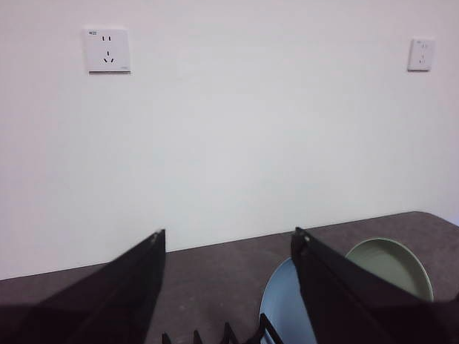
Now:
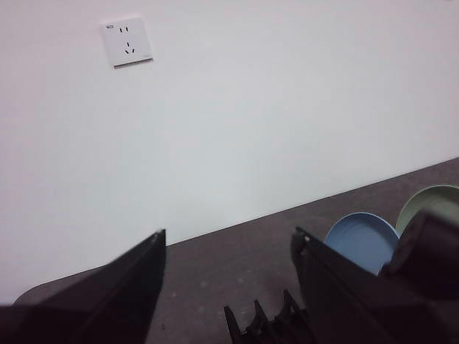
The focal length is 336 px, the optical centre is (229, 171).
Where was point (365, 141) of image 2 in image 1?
[320, 185]
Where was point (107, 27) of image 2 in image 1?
[90, 32]
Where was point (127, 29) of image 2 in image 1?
[109, 38]
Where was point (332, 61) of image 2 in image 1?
[301, 107]
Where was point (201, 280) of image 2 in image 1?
hidden
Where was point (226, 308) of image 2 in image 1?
[164, 334]
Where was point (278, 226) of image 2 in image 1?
[228, 256]
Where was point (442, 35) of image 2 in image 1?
[399, 102]
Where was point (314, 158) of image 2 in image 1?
[271, 194]
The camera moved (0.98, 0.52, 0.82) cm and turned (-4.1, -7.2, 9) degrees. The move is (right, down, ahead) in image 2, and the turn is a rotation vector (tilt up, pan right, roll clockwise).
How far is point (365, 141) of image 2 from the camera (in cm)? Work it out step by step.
Same point in image 1: (320, 185)
Lens distortion: small
Without the rotation = (320, 185) rotated by (4.1, 7.2, -9) degrees = (366, 143)
Disparity in y = 143 - 141 = 2 px, too small to triangulate
Depth by eye ~ 94.4 cm
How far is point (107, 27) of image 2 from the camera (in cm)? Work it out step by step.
Same point in image 1: (90, 32)
Lens distortion: small
Without the rotation = (90, 32) rotated by (4.1, 7.2, -9) degrees = (113, 30)
Disparity in x = 113 - 107 = 6 px, too small to triangulate
Depth by eye ~ 70.3 cm
